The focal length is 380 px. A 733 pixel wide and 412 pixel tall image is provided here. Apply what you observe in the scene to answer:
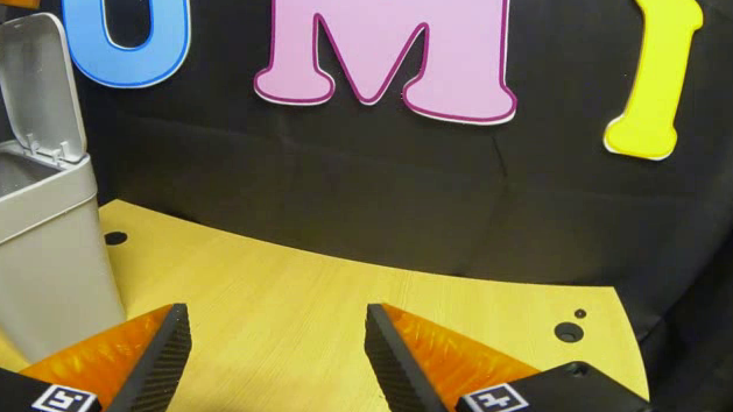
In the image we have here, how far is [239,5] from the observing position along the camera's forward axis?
0.415 m

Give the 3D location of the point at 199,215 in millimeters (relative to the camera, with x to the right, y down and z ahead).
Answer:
(-317, 28, 667)

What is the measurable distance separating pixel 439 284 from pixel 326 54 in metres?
0.447

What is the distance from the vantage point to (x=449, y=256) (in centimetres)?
60.7

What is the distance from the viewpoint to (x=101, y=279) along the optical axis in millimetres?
365

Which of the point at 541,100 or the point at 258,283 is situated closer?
the point at 541,100

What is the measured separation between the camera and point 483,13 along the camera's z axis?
1.218 ft

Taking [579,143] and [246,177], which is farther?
[246,177]

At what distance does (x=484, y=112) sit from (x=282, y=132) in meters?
0.284

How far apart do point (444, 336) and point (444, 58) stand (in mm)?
385

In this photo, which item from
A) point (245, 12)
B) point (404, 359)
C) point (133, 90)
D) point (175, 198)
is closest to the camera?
point (404, 359)

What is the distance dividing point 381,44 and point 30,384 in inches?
18.48

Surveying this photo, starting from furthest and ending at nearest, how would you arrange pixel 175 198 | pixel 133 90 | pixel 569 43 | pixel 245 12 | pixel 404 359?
1. pixel 175 198
2. pixel 133 90
3. pixel 245 12
4. pixel 569 43
5. pixel 404 359

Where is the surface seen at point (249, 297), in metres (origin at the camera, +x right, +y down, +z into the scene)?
(-0.170, 0.163, 0.538)

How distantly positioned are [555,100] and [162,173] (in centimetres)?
66.2

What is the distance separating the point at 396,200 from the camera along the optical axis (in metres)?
0.556

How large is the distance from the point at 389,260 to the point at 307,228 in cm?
15.4

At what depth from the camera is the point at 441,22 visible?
0.388 metres

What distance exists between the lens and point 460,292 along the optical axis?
60.1 cm

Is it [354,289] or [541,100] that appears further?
[354,289]

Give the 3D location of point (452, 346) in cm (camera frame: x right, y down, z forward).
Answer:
(3.3, 5.6, 12.1)

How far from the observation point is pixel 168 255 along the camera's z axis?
587 mm

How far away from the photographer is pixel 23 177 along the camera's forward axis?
14.26 inches
